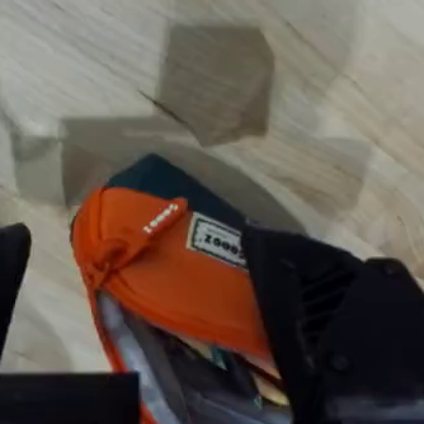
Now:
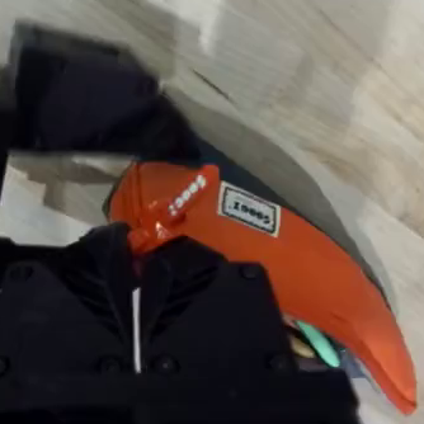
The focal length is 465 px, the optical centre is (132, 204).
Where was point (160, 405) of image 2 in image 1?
on the gripper
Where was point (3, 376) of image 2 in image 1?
on the gripper
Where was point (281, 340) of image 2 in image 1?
on the gripper
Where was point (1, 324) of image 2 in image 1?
on the gripper
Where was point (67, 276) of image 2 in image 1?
on the gripper
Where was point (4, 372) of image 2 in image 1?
on the gripper
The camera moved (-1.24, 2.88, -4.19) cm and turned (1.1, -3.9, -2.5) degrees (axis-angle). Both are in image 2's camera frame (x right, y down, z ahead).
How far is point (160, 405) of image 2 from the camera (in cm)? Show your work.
Same point in image 1: it moves with the camera, so can't triangulate
Depth by eye ≈ 11.3 cm
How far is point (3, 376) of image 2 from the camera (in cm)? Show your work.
Same point in image 1: it moves with the camera, so can't triangulate
Depth by eye ≈ 12.6 cm
